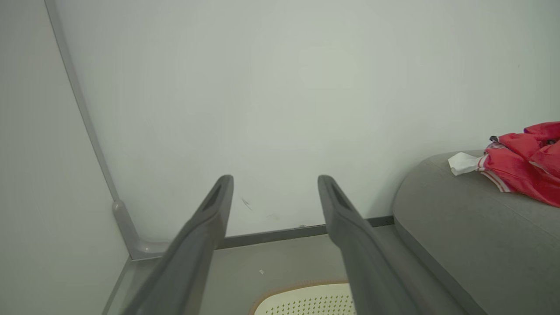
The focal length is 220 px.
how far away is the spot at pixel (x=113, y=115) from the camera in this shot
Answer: Estimated at 0.469 meters.
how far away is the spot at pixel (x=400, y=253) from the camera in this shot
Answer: Estimated at 0.685 meters.
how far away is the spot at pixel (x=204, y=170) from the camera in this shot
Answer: Estimated at 0.573 meters.
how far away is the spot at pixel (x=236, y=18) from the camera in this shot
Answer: Estimated at 0.437 meters.
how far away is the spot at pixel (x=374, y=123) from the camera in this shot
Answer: Estimated at 0.614 meters.
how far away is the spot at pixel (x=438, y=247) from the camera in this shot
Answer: Estimated at 0.551 meters.
